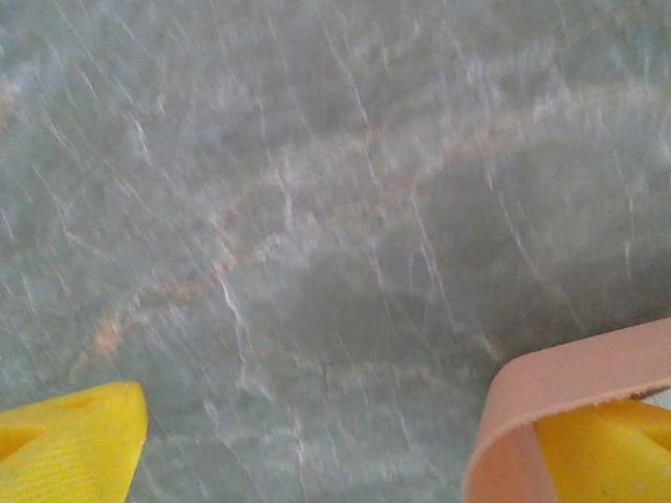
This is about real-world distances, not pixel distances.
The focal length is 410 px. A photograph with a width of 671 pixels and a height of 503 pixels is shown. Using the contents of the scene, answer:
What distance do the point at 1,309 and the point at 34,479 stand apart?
155 mm

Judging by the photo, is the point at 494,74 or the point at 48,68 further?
the point at 48,68

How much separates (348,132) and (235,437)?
0.12m

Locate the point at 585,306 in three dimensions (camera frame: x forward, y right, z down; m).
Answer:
(0.109, 0.066, 0.016)

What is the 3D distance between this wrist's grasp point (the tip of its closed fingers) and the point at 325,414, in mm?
48

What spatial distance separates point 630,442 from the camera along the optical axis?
65mm

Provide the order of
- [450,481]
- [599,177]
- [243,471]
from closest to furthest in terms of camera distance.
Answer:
[599,177] < [450,481] < [243,471]

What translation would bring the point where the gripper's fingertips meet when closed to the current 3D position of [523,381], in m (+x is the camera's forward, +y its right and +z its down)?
(0.002, 0.042, -0.004)

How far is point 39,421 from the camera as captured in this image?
0.233ft

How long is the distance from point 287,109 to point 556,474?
0.384 feet

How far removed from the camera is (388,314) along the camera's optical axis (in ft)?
0.41

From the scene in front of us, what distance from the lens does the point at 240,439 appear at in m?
0.15

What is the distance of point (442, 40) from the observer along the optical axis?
0.11 m

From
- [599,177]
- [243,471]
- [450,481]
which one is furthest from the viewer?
[243,471]

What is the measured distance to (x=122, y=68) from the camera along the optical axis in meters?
0.14

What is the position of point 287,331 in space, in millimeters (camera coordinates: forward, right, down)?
(137, -17, 28)

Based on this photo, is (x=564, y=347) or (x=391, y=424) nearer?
(x=564, y=347)

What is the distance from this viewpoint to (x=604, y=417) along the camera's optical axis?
0.07m

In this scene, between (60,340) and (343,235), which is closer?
(343,235)

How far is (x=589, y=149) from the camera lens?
0.10 metres

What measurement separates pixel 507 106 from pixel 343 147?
4.7 cm

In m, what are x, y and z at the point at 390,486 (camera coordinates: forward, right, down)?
(0.133, 0.017, 0.078)

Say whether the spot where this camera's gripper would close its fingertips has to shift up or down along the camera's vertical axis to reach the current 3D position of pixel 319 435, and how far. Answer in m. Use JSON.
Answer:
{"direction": "down", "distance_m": 0.028}

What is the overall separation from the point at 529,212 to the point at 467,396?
0.186 ft

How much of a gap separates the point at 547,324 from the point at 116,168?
152mm

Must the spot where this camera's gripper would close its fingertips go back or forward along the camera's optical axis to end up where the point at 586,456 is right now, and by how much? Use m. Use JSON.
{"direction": "back", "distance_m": 0.018}

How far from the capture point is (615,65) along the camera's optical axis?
0.10 meters
